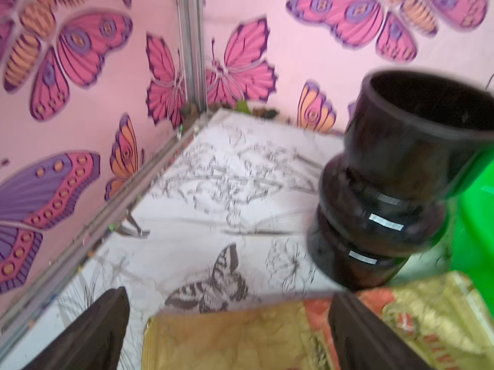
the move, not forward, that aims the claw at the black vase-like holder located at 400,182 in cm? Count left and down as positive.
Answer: (-11.1, -0.1)
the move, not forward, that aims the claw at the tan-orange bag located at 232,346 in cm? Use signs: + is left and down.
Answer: (-0.1, 12.8)
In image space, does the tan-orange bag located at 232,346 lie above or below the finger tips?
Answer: below
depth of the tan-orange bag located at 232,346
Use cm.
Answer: 20.3
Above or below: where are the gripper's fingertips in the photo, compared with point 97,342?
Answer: above
